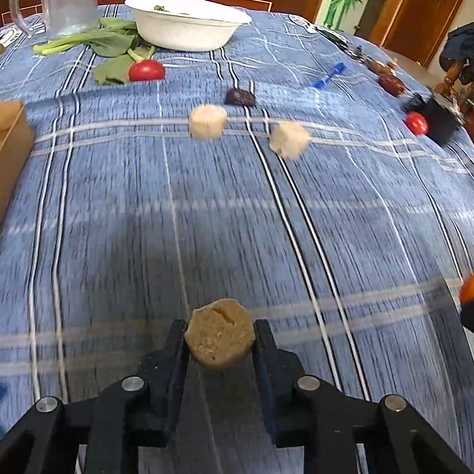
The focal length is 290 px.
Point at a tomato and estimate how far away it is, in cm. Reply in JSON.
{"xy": [147, 71], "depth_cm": 21.3}
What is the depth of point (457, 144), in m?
0.28
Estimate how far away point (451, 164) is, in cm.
26.3
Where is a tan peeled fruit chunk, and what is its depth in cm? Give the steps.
Position in the image: (220, 339)
Endpoints: (188, 348), (252, 321)
Size in the image = √((252 − 188)² + (348 − 321)²) = 69 px
Real size ≈ 2.5 cm
Distance = focal length × real size / size in the image = 290 × 2.5 / 69 = 10.5 cm
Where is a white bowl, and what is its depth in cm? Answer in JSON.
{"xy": [187, 25], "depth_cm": 23.3}
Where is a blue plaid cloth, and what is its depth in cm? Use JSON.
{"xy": [138, 227], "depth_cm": 15.9}
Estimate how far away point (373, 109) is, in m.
0.28
